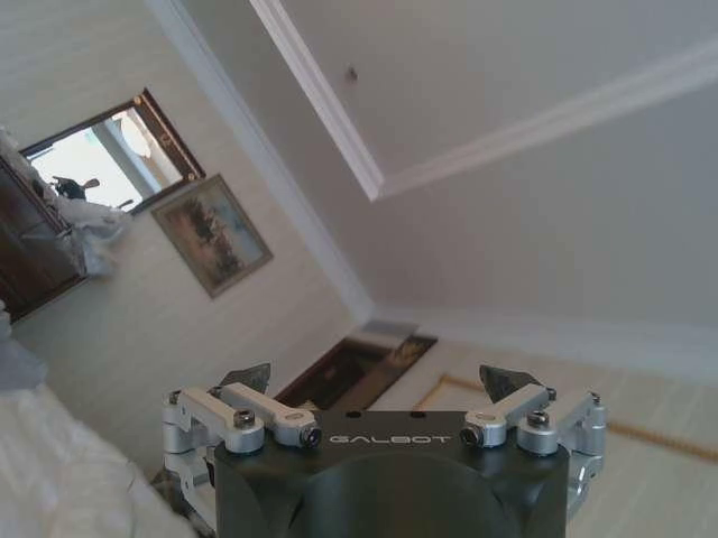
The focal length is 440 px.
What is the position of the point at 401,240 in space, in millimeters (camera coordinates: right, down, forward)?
(320, -213, 3029)

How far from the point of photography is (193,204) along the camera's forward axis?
11.088ft

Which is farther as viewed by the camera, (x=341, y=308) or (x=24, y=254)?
(x=341, y=308)

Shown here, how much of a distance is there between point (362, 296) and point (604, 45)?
279.4 cm

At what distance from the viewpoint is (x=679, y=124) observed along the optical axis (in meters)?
1.399

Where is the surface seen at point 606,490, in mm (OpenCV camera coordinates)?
(839, 732, 1450)

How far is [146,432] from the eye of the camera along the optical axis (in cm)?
319.3

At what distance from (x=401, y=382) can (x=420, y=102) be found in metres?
1.649

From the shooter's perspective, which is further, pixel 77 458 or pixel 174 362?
pixel 174 362

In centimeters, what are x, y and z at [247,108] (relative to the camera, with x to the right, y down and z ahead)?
(-86.4, -131.9, 353.3)

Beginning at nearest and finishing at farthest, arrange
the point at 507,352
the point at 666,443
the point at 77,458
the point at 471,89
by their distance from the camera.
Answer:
the point at 77,458 < the point at 666,443 < the point at 471,89 < the point at 507,352

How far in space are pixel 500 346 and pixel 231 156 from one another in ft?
8.209

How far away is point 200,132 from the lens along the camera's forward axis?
3.432 metres

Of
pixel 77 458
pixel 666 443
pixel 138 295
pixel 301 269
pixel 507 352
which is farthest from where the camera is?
pixel 301 269

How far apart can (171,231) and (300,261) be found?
105.3 centimetres

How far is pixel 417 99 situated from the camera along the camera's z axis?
7.580 feet

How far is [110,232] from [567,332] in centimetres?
273.8

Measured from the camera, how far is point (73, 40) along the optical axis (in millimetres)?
3060

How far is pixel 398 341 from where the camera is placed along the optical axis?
10.693 ft

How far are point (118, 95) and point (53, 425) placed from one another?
2.753m

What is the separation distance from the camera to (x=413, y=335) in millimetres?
3182

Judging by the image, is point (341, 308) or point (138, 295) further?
point (341, 308)

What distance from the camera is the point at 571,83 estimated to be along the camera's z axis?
1686 millimetres
